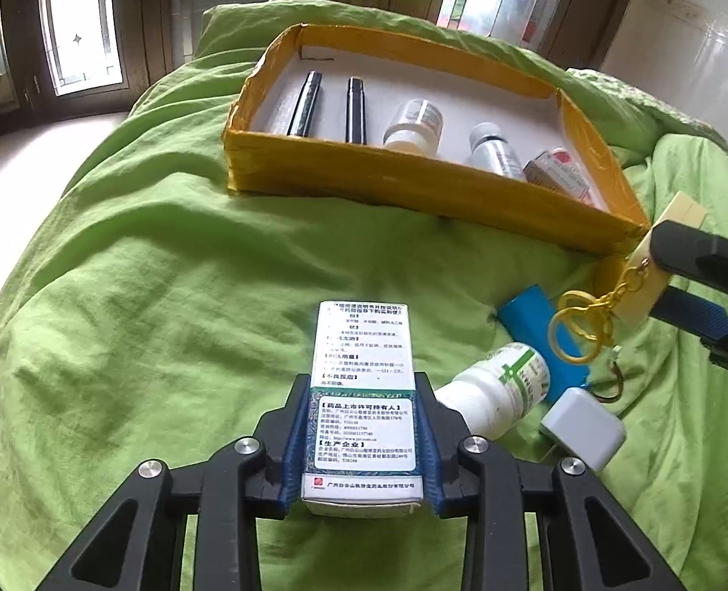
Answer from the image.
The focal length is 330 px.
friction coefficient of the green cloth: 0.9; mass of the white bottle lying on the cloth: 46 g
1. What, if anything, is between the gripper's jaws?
A white carton with printed Chinese text is between the jaws.
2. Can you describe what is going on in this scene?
A black gripper is at work over a rumpled green cloth, with a printed white carton between its jaws. Behind it is a shallow yellow-edged box holding two dark pen-like items, a couple of bottles and a small carton. A white bottle, a blue object, a white charger-like cube and a yellow ring on a chain lie to the right.
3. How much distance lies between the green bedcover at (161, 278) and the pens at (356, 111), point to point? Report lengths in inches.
6.9 inches
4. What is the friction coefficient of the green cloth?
0.9
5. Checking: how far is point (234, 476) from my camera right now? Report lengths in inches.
2.5 inches
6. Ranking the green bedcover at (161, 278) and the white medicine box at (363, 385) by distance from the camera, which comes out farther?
the green bedcover
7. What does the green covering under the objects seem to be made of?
Fabric
